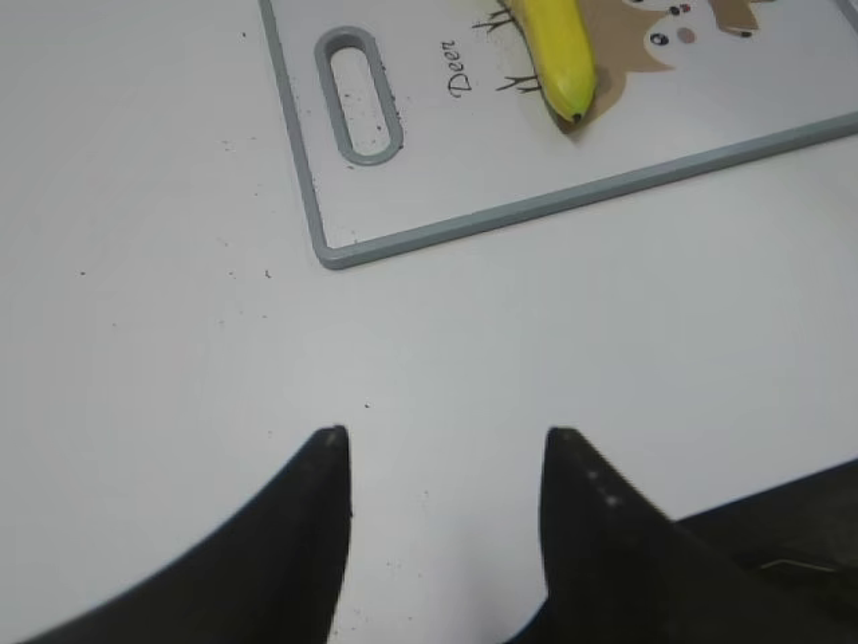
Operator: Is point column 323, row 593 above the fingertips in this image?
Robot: No.
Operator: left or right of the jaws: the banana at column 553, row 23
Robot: Going by the photo, right.
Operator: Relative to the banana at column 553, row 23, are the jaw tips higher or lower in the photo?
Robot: The jaw tips are lower in the photo.
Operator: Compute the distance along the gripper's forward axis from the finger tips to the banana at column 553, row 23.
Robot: About 317 mm along the axis.
